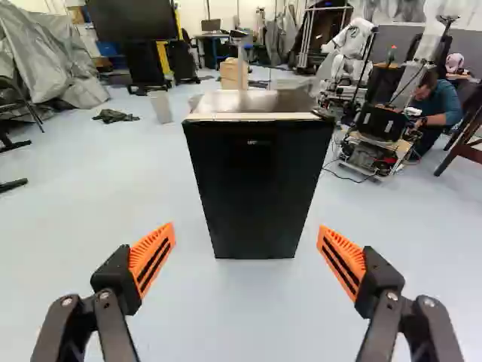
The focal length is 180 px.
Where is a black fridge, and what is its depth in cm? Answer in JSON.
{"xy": [255, 185], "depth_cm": 68.7}
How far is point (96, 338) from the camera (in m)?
0.771
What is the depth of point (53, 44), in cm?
253.3
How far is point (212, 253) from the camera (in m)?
1.095
